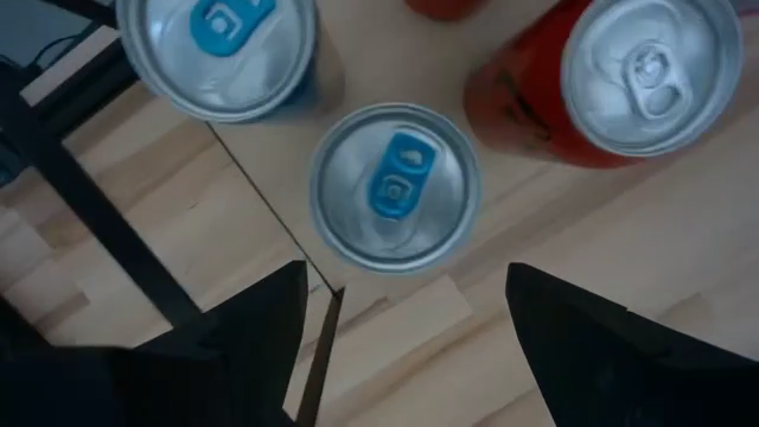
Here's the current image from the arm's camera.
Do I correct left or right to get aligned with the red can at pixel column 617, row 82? right
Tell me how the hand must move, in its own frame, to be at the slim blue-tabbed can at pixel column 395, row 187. 0.2 inches to the left, then 1.0 inches up, then 0.5 inches forward
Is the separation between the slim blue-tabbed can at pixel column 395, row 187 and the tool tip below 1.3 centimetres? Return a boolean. false
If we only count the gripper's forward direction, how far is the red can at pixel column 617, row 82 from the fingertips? 1.1 inches
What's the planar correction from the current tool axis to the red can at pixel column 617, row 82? 2.4 inches to the right, then 2.1 inches up
